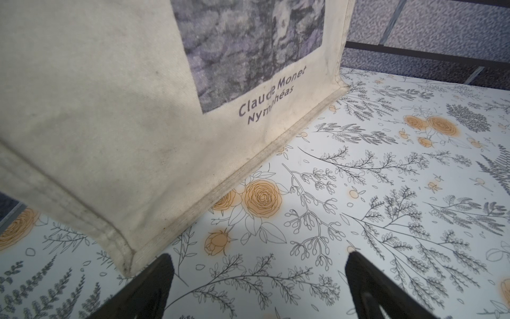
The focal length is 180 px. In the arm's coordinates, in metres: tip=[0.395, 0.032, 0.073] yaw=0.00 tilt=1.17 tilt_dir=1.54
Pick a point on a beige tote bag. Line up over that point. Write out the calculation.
Beige tote bag: at (110, 124)
Going straight down, the gripper lands at: (253, 278)
Gap right in the image ≈ -0.076 m
Gap up in the image ≈ 0.047 m
Image right, in the arm's axes = (cos(yaw), sin(yaw)) = (cos(0.00), sin(0.00)) = (1.000, 0.000)
Image up, in the arm's axes = (-sin(yaw), cos(yaw)) = (0.000, 1.000)
Move = gap right × image right + gap up × image up = -0.076 × (1.000, 0.000) + 0.047 × (0.000, 1.000) = (-0.076, 0.047) m
Goal = tip + move = (0.395, 0.032) + (-0.076, 0.047) = (0.319, 0.079) m
Length of the move = √((-0.076)² + 0.047²) = 0.089 m
Lined up to begin with (within 0.02 m)? 0.089 ≥ 0.02, so no
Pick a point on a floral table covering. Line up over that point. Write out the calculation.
Floral table covering: at (386, 193)
Going straight down, the gripper lands at: (253, 278)
Gap right in the image ≈ 0.141 m
Gap up in the image ≈ 0.072 m
Image right, in the arm's axes = (cos(yaw), sin(yaw)) = (cos(0.00), sin(0.00)) = (1.000, 0.000)
Image up, in the arm's axes = (-sin(yaw), cos(yaw)) = (0.000, 1.000)
Move = gap right × image right + gap up × image up = 0.141 × (1.000, 0.000) + 0.072 × (0.000, 1.000) = (0.141, 0.072) m
Goal = tip + move = (0.395, 0.032) + (0.141, 0.072) = (0.536, 0.104) m
Length of the move = √(0.141² + 0.072²) = 0.158 m
Lined up to begin with (within 0.02 m)? 0.158 ≥ 0.02, so no
